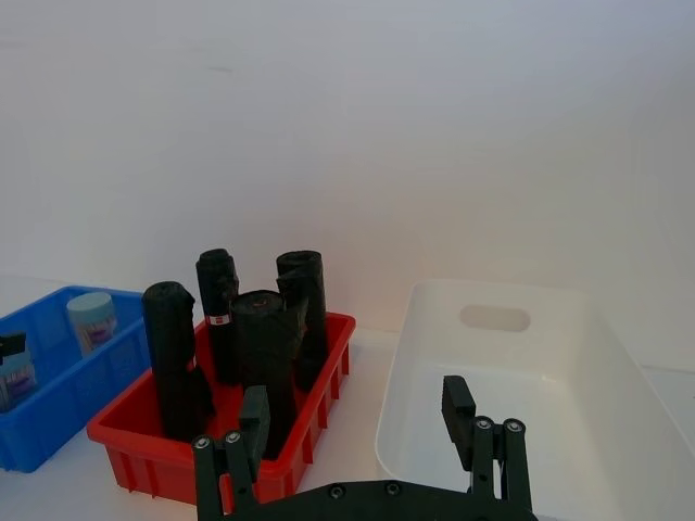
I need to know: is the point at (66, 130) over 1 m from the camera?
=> No
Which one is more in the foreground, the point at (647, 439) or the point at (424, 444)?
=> The point at (647, 439)
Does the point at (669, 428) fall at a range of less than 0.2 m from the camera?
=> No
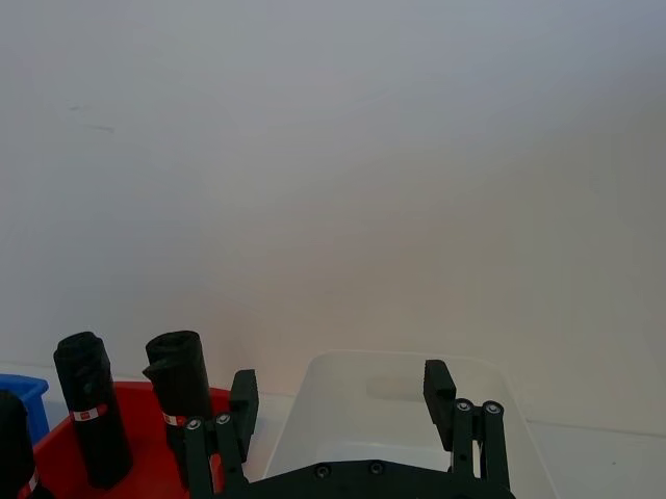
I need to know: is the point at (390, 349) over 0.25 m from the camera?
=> Yes
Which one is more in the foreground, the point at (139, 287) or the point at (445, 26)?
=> The point at (445, 26)
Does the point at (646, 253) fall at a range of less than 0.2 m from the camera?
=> No
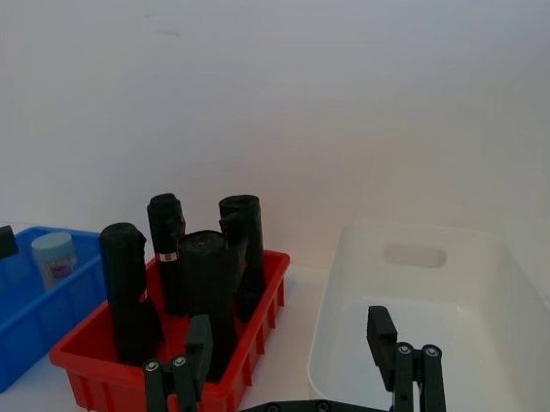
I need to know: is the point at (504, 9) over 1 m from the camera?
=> No
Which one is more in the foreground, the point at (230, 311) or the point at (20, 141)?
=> The point at (230, 311)
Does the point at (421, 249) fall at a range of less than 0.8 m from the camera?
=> Yes
